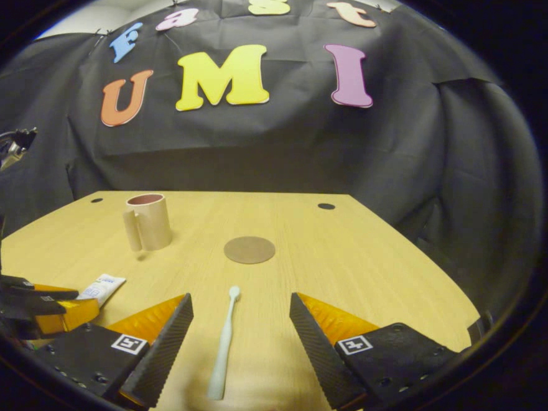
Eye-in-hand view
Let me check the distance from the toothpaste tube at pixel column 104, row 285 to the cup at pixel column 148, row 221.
14.9 cm
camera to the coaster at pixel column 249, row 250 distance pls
34.2 cm
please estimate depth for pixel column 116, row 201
57.4 cm
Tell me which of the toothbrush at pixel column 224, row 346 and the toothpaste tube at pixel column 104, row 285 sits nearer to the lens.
the toothbrush
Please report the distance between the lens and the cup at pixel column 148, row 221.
28.9 cm
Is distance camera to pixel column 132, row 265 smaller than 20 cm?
no
